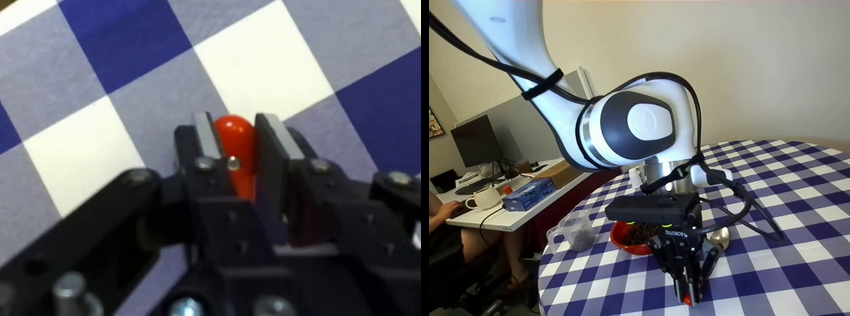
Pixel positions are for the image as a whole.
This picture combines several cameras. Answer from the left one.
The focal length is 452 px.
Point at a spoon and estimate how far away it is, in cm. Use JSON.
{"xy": [236, 143], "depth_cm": 16.5}
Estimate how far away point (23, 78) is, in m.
0.194
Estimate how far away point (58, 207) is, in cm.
19.2
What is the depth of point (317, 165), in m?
0.129
